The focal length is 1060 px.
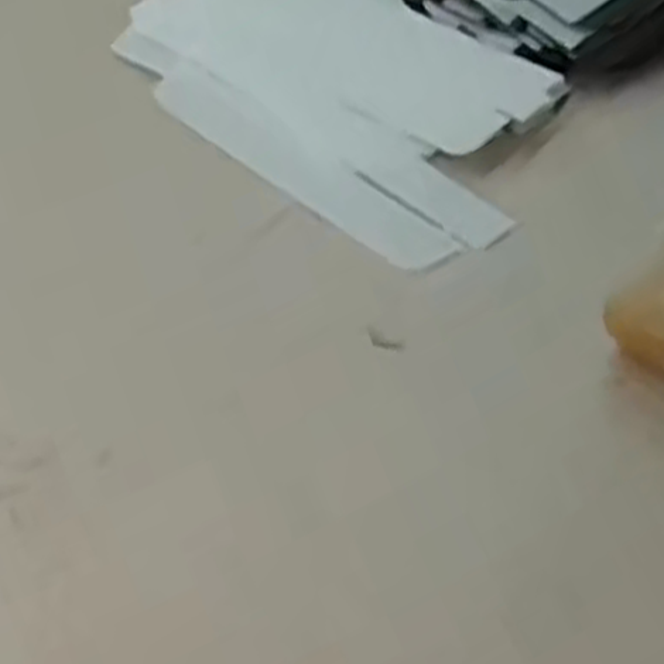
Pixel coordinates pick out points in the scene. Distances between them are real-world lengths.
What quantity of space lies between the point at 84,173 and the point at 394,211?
0.535 ft

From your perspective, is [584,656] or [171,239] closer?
[584,656]

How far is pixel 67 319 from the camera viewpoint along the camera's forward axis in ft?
1.68

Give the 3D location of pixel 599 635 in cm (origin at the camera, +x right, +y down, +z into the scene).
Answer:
(10.7, 12.0, 40.5)

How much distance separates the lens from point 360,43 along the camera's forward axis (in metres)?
0.67

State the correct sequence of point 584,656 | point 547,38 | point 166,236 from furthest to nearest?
point 547,38 → point 166,236 → point 584,656

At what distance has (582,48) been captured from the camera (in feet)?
2.12

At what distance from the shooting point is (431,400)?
1.559 ft

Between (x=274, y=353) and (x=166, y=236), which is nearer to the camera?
(x=274, y=353)

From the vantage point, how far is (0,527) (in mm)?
424

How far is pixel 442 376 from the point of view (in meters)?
0.48

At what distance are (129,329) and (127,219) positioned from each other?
0.231 feet

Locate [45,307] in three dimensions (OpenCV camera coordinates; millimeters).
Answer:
(-136, -11, 515)

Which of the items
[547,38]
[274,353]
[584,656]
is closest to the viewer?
[584,656]

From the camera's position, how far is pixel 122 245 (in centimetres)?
53.9

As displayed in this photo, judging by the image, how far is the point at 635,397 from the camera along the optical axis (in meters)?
0.46

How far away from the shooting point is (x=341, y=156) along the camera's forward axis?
596mm

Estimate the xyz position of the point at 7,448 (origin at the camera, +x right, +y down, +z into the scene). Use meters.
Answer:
(-0.139, 0.051, 0.455)

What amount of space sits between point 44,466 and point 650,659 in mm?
261

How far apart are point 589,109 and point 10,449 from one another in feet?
1.23

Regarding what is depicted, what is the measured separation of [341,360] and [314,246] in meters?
0.08

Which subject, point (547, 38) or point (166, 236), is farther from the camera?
point (547, 38)

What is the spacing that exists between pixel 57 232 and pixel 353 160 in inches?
6.42
